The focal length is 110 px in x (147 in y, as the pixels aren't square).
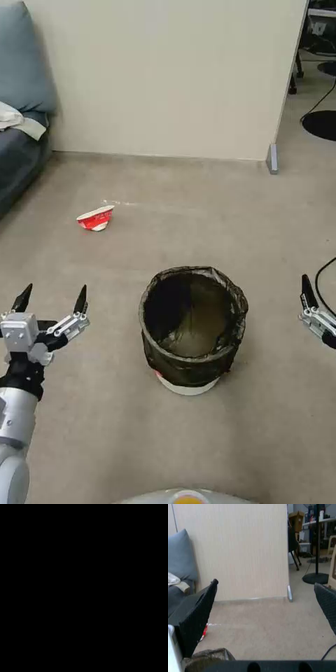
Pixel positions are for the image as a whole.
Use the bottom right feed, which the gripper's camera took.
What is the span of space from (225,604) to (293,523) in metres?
3.82

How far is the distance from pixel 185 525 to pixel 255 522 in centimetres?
82.3

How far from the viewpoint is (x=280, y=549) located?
1.25 m

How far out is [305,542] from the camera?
3.62m

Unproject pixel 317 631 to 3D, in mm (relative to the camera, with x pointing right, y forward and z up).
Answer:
(476, 805, -236)

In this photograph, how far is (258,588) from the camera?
138.8 cm

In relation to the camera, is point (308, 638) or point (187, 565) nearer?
point (308, 638)

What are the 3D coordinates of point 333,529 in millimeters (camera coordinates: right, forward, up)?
(3070, 4093, 1655)

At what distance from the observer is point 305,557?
10.834 feet

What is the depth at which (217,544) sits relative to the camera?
4.436 ft

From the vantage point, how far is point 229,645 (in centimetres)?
83.6

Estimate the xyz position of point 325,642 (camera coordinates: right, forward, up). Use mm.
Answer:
(468, 702, -264)

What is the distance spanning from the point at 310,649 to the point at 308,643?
39 mm

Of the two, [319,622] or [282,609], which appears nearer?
[319,622]

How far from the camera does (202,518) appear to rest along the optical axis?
131.7 centimetres

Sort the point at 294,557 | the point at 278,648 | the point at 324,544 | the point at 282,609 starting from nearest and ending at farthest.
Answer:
the point at 278,648 → the point at 282,609 → the point at 294,557 → the point at 324,544

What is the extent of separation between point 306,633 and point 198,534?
137.4cm

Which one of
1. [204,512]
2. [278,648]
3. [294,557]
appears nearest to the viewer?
[278,648]

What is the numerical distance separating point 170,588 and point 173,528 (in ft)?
2.02

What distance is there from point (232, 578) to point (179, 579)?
0.58m

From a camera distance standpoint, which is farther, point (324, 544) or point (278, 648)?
point (324, 544)

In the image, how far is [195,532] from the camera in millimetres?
1367

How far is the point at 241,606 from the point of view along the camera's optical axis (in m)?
1.32
